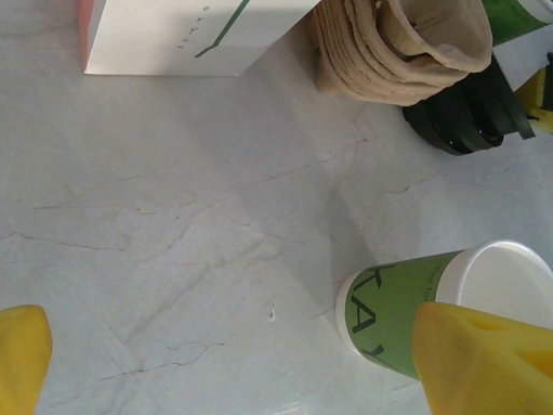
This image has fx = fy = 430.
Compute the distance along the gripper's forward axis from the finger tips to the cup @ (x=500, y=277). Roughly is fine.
0.12 m
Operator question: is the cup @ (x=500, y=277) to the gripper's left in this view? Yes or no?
no
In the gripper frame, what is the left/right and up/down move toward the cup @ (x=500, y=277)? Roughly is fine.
0.16 m to the right, then 0.09 m down
